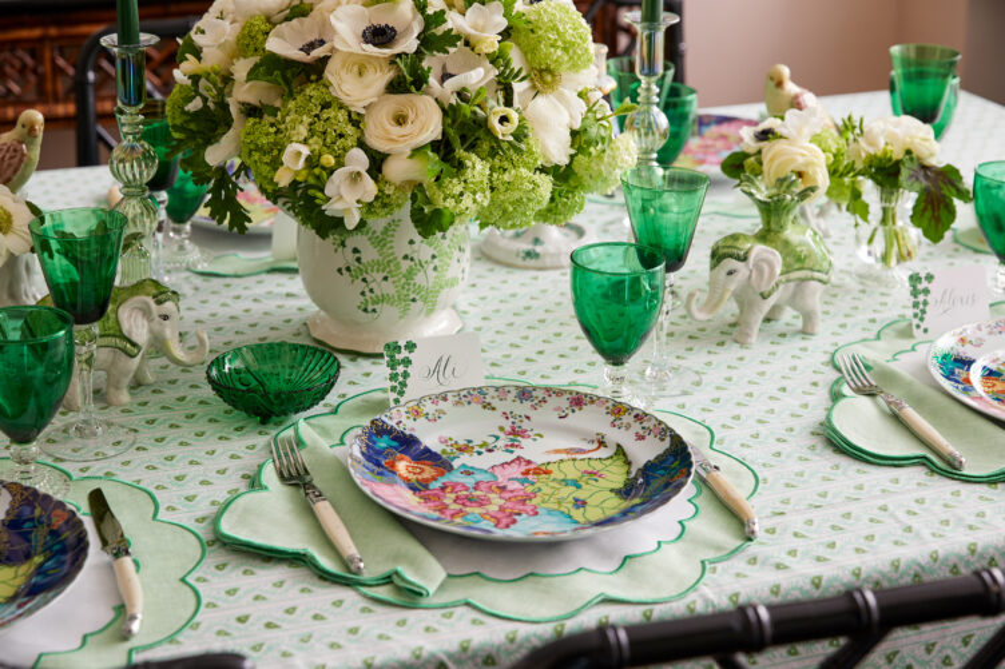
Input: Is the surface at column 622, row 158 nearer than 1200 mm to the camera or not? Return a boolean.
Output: False
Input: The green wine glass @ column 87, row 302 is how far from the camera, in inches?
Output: Maybe 60.7 in.
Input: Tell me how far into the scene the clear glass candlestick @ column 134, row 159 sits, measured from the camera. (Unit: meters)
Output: The depth is 1.766 m.
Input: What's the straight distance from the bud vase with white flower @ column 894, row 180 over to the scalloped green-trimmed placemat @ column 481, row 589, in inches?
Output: Estimated: 28.4 in.
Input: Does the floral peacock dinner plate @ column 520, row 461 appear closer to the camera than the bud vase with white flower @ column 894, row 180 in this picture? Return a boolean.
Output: True
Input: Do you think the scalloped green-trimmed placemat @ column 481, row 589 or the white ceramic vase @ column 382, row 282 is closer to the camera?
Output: The closer one is the scalloped green-trimmed placemat.
